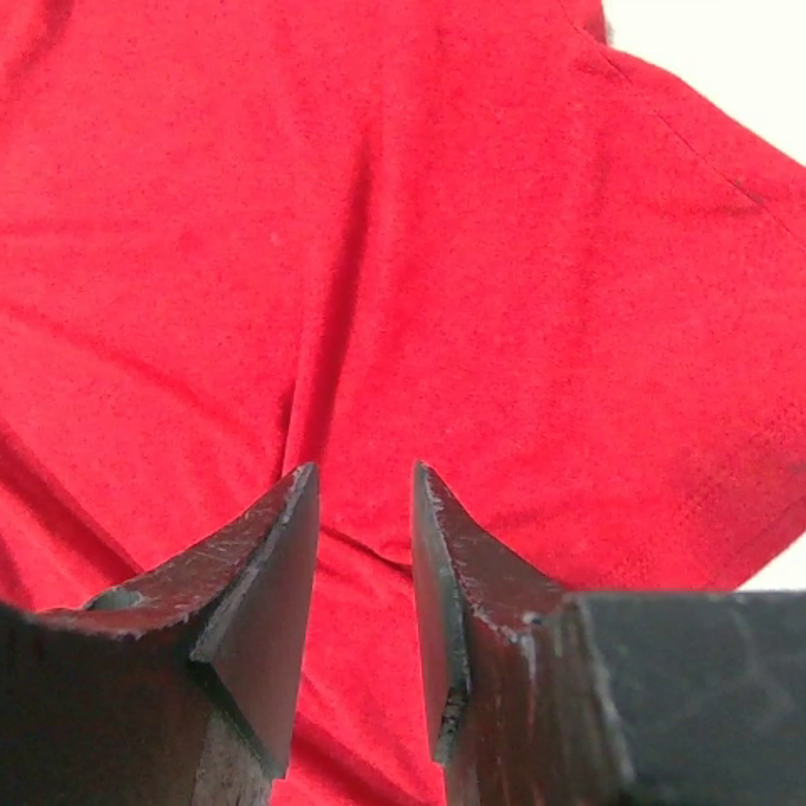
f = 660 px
What's the depth of the red cloth at pixel <168, 252> in this frame? Tell me briefly.

I'd say 28.9 cm.

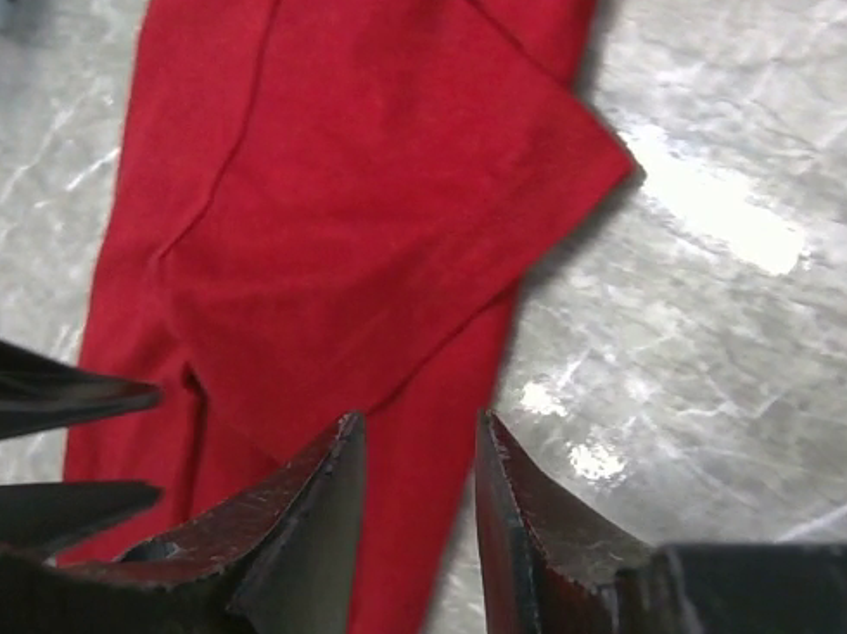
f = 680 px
What's the depth of the red cloth at pixel <362, 144> in this frame? Tell me briefly.

I'd say 25.9 cm.

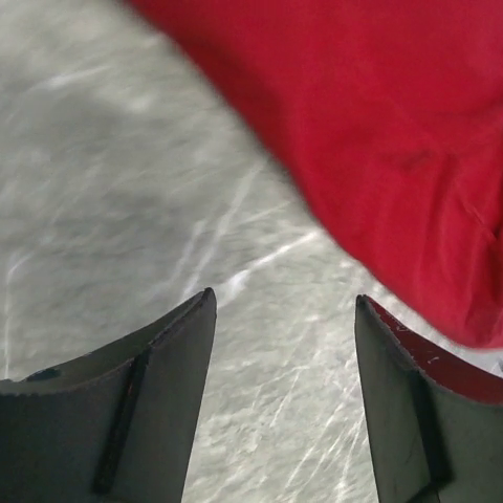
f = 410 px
What's the depth of the red cloth at pixel <405, 110> in this frame? Tell me briefly.

I'd say 26.3 cm.

